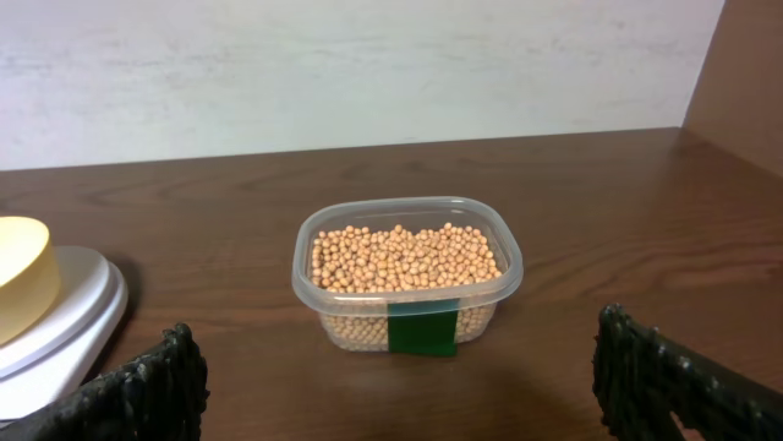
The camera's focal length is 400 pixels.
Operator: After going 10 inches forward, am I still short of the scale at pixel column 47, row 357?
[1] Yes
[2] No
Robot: 2
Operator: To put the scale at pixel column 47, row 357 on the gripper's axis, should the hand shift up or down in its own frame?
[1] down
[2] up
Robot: 1
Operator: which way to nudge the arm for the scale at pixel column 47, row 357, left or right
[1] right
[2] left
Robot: 2
